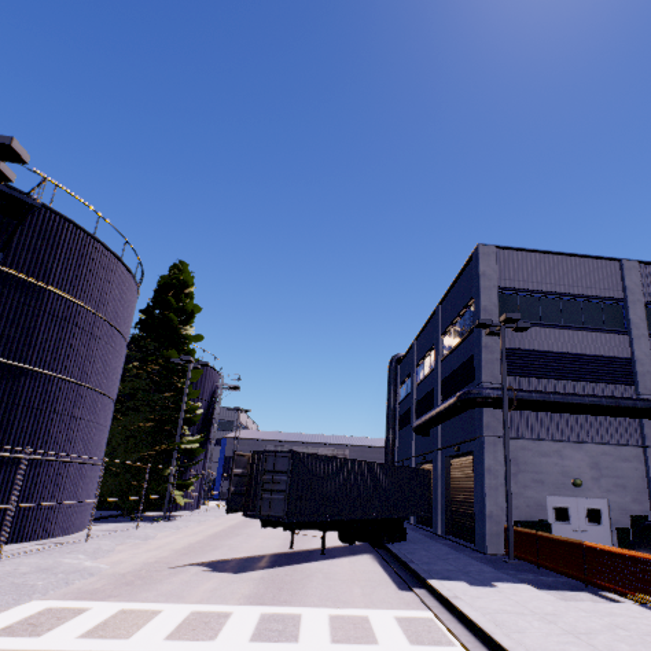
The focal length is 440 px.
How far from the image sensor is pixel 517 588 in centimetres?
1072

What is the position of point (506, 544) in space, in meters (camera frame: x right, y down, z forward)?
(7.77, 9.42, 17.50)

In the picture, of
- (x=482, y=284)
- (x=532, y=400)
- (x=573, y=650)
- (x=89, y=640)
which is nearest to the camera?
(x=573, y=650)

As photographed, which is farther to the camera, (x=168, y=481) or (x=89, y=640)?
(x=168, y=481)

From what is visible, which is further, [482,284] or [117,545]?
[482,284]

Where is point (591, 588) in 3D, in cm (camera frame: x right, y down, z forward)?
(783, 775, 1168)

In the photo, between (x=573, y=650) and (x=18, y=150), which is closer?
(x=573, y=650)

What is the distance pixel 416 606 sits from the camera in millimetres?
9732

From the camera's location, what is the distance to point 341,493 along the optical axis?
17.3 m

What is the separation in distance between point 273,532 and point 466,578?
48.8 ft

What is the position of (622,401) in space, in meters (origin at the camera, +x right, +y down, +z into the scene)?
(13.68, 3.53, 18.72)

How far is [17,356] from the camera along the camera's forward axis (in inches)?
658

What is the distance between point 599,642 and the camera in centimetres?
677

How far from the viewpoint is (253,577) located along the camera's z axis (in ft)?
40.4

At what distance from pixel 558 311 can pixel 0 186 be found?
2359 centimetres

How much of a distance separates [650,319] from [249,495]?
2192 centimetres

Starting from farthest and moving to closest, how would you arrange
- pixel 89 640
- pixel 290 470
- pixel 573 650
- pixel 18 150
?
pixel 290 470
pixel 18 150
pixel 89 640
pixel 573 650

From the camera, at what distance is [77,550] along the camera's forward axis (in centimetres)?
1523

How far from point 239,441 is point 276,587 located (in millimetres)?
55746

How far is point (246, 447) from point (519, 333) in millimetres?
51250

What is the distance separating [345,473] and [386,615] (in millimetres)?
8774

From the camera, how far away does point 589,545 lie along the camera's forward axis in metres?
11.8

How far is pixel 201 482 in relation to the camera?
3860 cm
